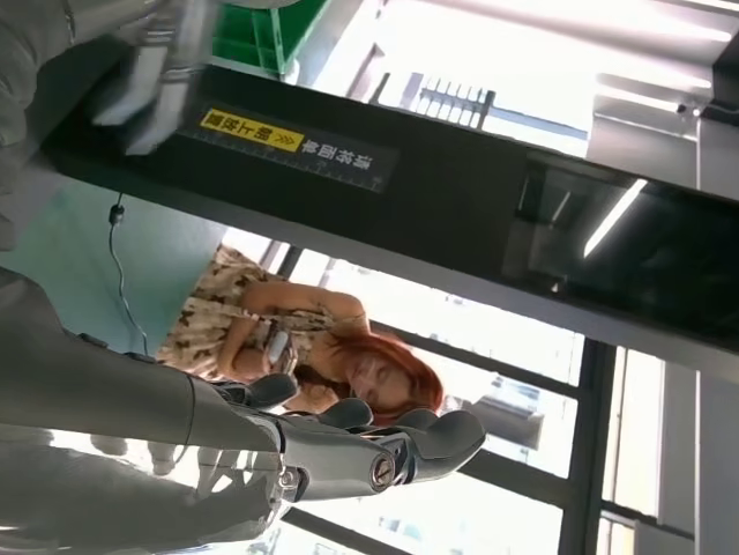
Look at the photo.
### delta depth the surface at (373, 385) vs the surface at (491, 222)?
Approximately 68.5 centimetres

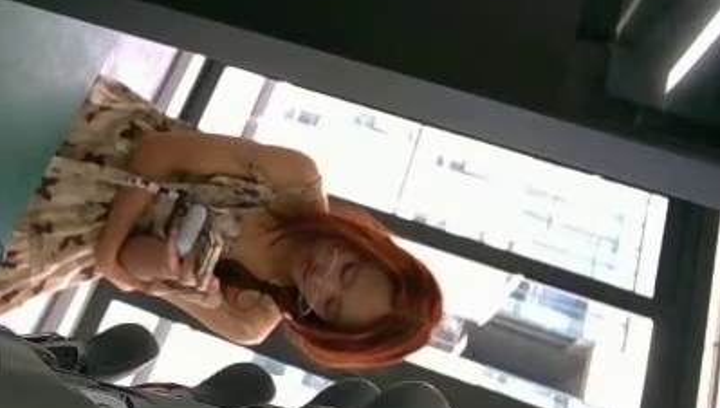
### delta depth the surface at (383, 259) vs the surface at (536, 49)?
Approximately 72.9 centimetres

